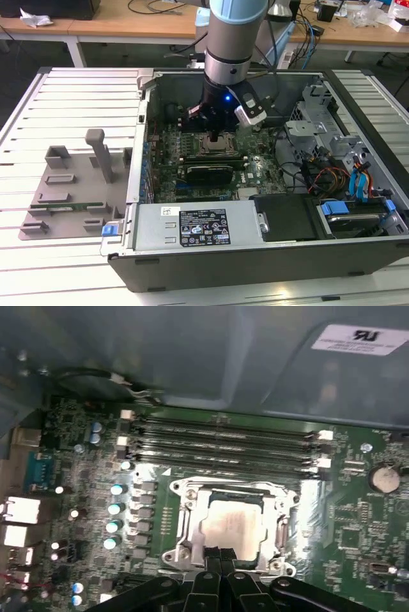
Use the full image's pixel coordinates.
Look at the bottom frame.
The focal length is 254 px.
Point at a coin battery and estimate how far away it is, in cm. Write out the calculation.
Location: (384, 477)
Endpoints: (369, 480), (400, 480)
Apparent span = 400 - 369 = 31 px
Actual span ~ 2.3 cm
Distance = focal length * actual span / apparent span = 254 * 2.3 / 31 = 18.8 cm
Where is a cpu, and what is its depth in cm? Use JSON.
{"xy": [233, 522], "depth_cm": 19.4}
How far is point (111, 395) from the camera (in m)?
0.196
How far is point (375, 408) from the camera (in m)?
0.166
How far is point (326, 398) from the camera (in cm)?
15.8
